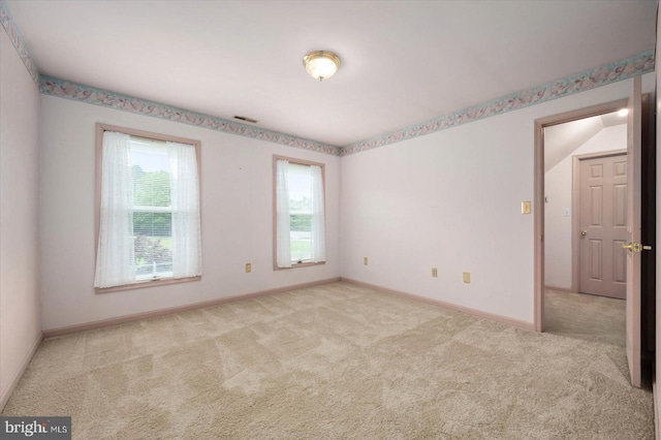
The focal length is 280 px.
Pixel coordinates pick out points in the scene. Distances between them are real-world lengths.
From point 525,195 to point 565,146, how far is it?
83.0 inches

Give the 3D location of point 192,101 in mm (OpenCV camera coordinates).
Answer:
(-1570, -1347, 3193)

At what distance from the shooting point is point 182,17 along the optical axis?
1864 mm

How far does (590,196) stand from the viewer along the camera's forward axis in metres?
4.19

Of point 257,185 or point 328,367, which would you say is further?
point 257,185

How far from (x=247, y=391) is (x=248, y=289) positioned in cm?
224

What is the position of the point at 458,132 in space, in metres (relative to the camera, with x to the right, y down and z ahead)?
(1.59, -1.08, 3.48)

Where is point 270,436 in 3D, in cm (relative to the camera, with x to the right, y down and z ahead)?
(-31, 112, 145)

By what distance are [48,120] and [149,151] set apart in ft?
2.73

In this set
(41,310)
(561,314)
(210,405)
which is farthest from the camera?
(561,314)

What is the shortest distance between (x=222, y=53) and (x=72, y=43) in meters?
1.11

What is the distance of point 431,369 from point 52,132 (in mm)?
3956

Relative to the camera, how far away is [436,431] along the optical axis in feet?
4.88

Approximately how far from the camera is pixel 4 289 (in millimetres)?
1771

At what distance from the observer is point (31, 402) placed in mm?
1714

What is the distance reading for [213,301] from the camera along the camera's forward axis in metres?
3.63

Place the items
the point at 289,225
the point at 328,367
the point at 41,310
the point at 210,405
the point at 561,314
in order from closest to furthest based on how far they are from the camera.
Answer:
the point at 210,405 → the point at 328,367 → the point at 41,310 → the point at 561,314 → the point at 289,225

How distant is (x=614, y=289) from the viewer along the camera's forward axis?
391 centimetres

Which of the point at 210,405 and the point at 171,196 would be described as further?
the point at 171,196

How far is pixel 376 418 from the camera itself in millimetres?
1577

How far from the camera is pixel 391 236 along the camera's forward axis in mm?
4277

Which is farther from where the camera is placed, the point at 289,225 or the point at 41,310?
the point at 289,225

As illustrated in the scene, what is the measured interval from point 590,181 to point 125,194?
618 centimetres
